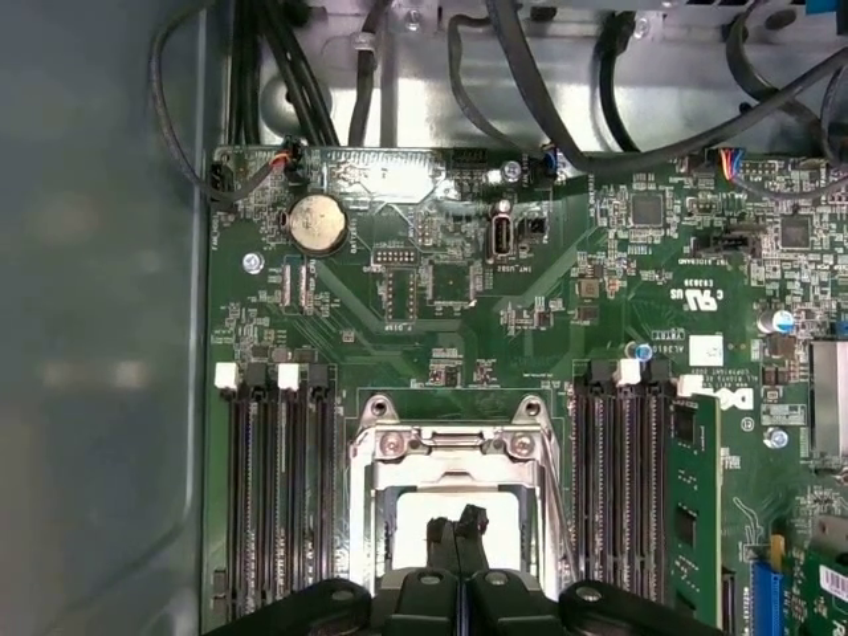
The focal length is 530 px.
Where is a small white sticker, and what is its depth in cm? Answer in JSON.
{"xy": [705, 347], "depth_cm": 19.8}
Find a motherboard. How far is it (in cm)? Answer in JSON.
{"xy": [631, 337], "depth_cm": 19.7}
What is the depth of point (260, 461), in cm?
18.8
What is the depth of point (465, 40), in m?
0.213
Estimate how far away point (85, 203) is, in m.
0.124
